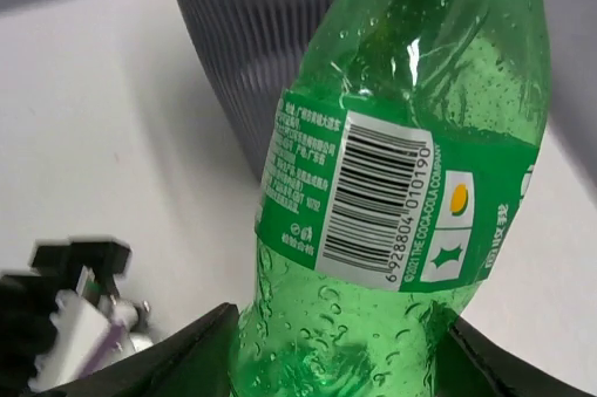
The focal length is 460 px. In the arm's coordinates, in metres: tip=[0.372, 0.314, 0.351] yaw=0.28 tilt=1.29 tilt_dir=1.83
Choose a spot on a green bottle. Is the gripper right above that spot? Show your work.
Green bottle: pixel (411, 116)
Where the gripper would land: (336, 315)
Offset right in the picture ≈ 0.011 m
Offset up in the picture ≈ 0.021 m
Picture right, in the arm's axes = (cos(yaw), sin(yaw)) = (cos(0.28), sin(0.28)) = (0.961, 0.276)
Picture up, in the arm's axes = (-sin(yaw), cos(yaw)) = (-0.276, 0.961)
Move = offset right × picture right + offset up × picture up = 0.011 × (0.961, 0.276) + 0.021 × (-0.276, 0.961) = (0.005, 0.023) m
New position = tip + move = (0.372, 0.314) + (0.005, 0.023) = (0.377, 0.337) m
Distance to move = √(0.005² + 0.023²) = 0.024 m
Lined up (within 0.02 m)? 0.024 ≥ 0.02, so no
